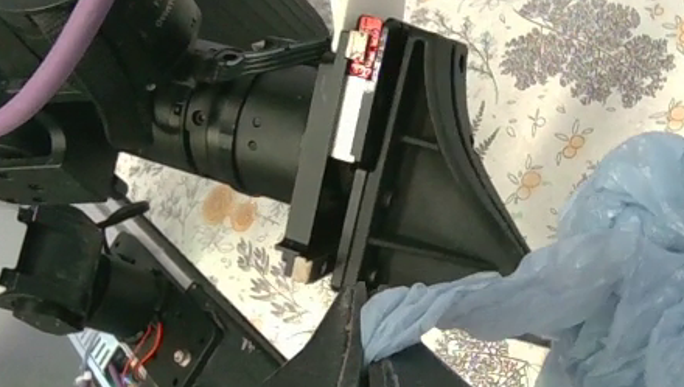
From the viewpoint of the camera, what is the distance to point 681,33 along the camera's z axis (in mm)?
405

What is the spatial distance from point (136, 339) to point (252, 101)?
1.283 ft

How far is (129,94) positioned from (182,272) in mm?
373

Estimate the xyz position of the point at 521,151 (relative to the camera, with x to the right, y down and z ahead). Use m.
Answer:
(0.119, -0.028, 0.439)

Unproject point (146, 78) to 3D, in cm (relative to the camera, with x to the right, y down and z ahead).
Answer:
(-7.0, -4.2, 24.8)

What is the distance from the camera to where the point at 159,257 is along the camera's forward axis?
629 mm

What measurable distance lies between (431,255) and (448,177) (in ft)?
0.10

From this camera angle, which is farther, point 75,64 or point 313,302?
point 313,302

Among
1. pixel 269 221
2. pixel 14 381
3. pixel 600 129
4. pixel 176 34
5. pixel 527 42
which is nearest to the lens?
pixel 176 34

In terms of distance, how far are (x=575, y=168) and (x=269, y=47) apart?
23.0 cm

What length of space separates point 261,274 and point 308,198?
31.4 cm

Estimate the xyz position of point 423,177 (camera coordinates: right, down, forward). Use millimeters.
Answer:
(29, -5, 241)

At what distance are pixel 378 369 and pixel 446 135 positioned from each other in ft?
0.49

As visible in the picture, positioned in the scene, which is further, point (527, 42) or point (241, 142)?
point (527, 42)

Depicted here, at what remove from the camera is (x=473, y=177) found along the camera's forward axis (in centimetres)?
24.2

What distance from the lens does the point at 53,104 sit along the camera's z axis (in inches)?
10.74

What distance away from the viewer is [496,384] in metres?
0.39

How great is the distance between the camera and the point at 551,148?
1.402ft

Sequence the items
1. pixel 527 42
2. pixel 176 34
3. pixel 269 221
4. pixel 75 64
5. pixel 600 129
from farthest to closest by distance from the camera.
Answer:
pixel 269 221, pixel 527 42, pixel 600 129, pixel 176 34, pixel 75 64

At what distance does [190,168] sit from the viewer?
279 mm

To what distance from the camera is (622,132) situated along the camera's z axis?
402mm

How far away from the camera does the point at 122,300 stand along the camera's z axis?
1.811ft

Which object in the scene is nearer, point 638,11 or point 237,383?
point 638,11
